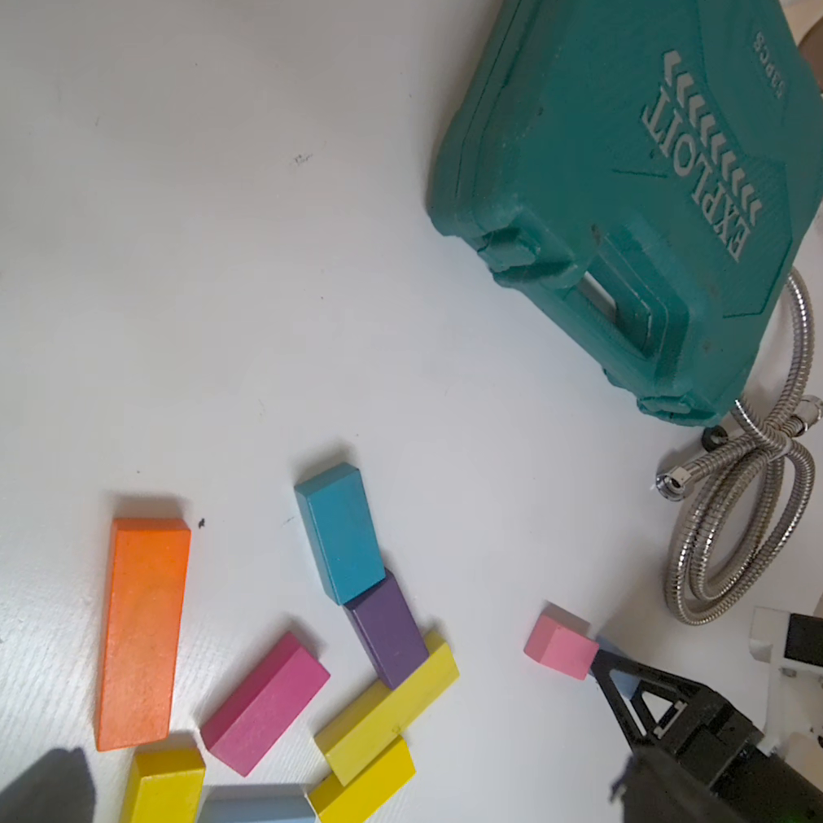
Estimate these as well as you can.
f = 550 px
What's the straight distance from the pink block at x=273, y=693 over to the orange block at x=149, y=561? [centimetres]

9.1 centimetres

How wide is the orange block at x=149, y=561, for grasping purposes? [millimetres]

28 millimetres

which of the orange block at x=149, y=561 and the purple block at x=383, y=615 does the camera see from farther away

The purple block

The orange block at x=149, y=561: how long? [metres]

0.092 metres

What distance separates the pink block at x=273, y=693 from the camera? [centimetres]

26.1 centimetres

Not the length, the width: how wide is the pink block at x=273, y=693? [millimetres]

32 millimetres

